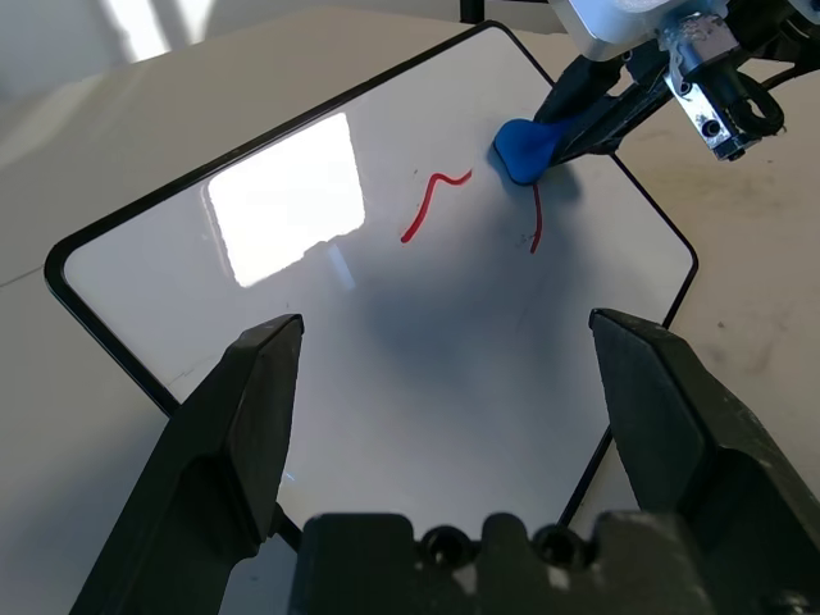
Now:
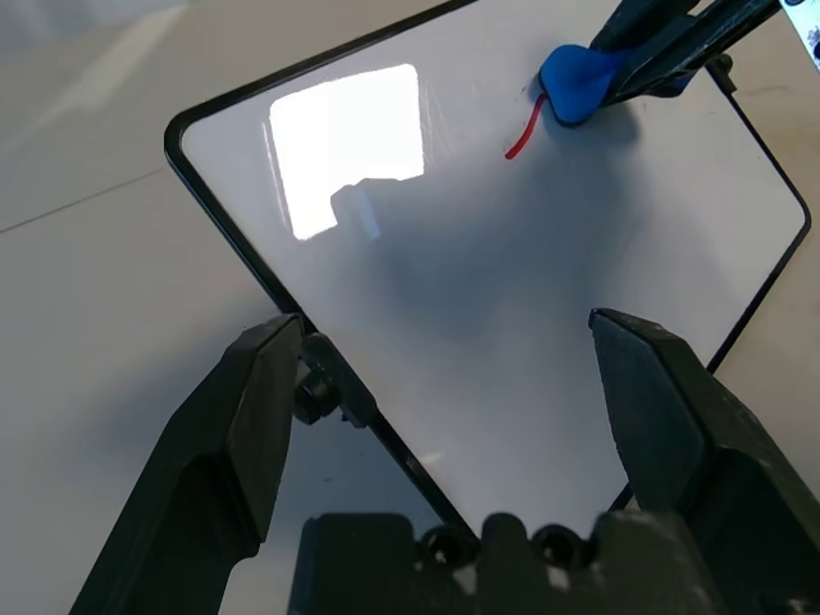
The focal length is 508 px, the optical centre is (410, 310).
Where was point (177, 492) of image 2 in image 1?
on the gripper
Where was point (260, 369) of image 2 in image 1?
on the gripper
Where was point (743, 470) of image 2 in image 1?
on the gripper
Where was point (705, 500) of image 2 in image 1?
on the gripper
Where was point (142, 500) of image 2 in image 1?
on the gripper
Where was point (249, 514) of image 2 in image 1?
on the gripper
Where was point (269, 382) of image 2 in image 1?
on the gripper
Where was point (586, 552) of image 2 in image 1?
on the gripper
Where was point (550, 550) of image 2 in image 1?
on the gripper
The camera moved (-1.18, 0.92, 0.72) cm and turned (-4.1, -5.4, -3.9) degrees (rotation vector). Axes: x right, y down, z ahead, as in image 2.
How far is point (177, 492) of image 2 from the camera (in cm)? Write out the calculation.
Match in image 1: it moves with the camera, so can't triangulate
Estimated depth: about 6.7 cm
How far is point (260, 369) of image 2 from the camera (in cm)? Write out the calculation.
Match in image 1: it moves with the camera, so can't triangulate
Estimated depth: about 9.3 cm
